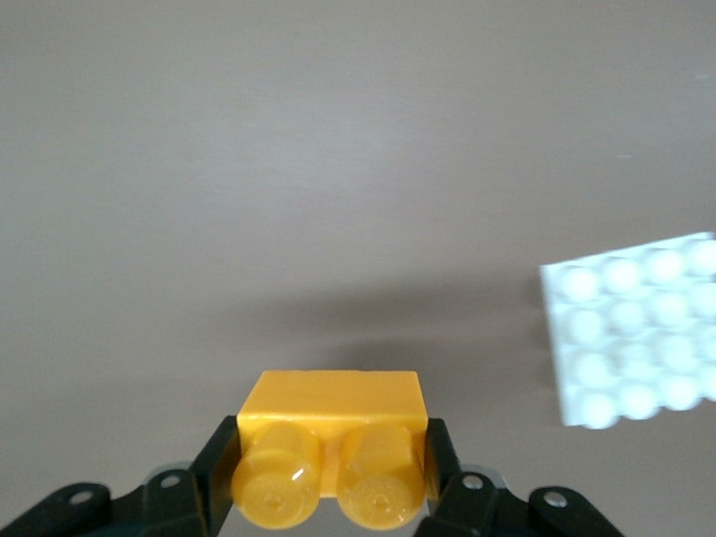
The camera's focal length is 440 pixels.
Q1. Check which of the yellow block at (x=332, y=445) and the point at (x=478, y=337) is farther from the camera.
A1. the point at (x=478, y=337)

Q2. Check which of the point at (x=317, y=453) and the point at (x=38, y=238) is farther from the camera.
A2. the point at (x=38, y=238)

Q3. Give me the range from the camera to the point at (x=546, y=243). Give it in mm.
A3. ~318 millimeters

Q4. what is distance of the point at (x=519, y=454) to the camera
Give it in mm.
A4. ~336 millimeters

